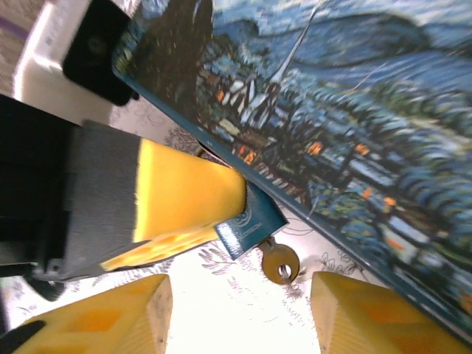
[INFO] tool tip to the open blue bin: not in view
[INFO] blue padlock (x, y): (251,225)
